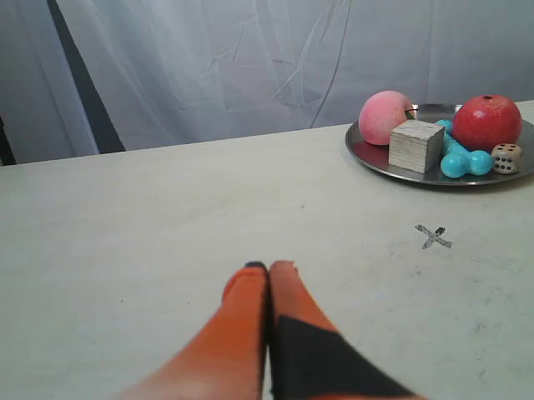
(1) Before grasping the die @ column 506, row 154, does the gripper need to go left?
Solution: no
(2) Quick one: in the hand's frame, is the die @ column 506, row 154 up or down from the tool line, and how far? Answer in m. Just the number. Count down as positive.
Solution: 0.064
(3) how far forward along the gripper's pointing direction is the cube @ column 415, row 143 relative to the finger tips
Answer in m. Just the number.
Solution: 0.379
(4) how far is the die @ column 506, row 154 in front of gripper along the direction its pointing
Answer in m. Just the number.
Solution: 0.347
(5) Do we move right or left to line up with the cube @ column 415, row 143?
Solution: right
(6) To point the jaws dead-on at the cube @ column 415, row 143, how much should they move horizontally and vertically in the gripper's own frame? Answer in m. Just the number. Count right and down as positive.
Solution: (0.179, 0.059)
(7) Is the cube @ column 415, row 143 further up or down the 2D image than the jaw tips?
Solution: up
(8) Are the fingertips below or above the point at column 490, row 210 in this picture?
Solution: below
